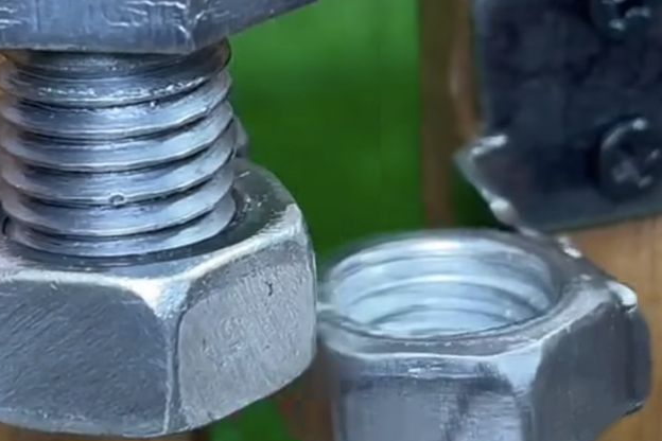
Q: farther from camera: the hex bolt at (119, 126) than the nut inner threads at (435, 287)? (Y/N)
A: N
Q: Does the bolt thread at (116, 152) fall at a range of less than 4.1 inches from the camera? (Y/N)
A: N
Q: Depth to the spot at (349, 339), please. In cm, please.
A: 23.4 centimetres from the camera.
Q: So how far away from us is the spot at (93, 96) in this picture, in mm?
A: It's about 209 millimetres away.
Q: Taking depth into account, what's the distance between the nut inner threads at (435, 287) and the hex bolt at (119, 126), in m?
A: Looks like 0.054 metres.
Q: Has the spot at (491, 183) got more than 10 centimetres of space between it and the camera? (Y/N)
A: Y
